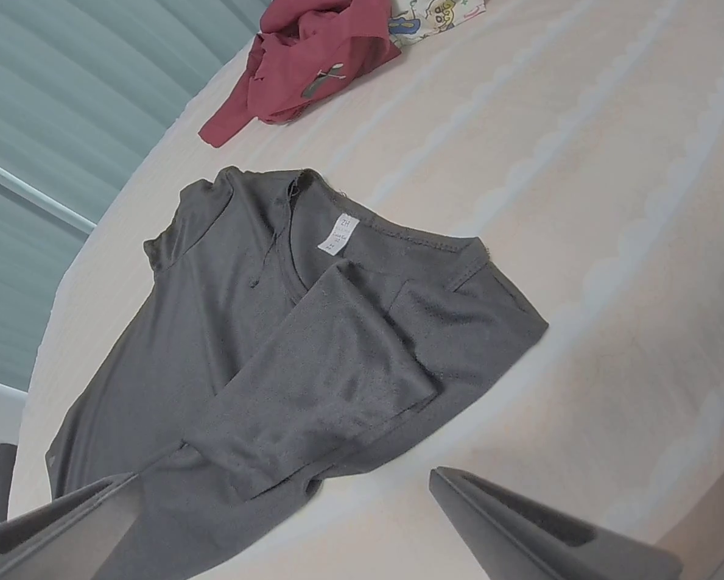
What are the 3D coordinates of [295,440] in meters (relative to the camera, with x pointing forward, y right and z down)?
(0.158, -0.033, 0.082)

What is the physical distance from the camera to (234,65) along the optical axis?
85.4cm

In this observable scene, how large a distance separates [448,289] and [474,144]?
0.115 m

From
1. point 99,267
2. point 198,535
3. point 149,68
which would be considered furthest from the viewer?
point 149,68

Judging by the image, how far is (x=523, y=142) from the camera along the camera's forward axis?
19.5 cm

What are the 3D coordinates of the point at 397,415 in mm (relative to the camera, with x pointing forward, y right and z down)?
(147, 19, 59)

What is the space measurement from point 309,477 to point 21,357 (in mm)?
2606

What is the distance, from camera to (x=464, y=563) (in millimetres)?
108

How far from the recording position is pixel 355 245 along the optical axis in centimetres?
21.7

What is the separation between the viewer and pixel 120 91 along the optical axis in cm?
102.9

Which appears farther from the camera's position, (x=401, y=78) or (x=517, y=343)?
(x=401, y=78)

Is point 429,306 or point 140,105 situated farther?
point 140,105

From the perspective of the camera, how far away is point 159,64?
1.070 m

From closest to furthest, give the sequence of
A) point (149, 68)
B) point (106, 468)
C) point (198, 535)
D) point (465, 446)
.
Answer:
1. point (465, 446)
2. point (198, 535)
3. point (106, 468)
4. point (149, 68)

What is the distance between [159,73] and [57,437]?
1.532 metres

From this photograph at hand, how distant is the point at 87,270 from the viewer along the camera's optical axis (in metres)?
0.734

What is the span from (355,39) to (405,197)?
7.34 inches

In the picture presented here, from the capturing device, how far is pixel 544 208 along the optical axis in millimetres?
169

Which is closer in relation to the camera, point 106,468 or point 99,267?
point 106,468

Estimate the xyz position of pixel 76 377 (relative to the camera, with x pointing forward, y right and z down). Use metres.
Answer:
(0.410, -0.517, 0.156)

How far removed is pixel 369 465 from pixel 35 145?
6.014 feet

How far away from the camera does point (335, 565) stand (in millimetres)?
124

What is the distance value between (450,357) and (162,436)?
24.2cm
